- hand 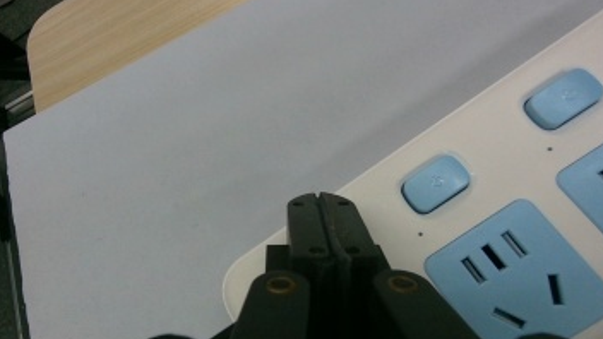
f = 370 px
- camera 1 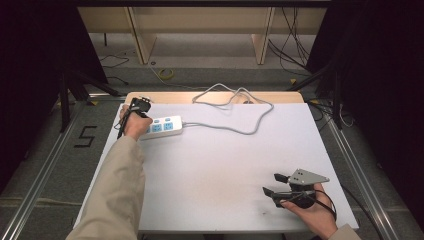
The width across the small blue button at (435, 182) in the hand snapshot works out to 12 mm.
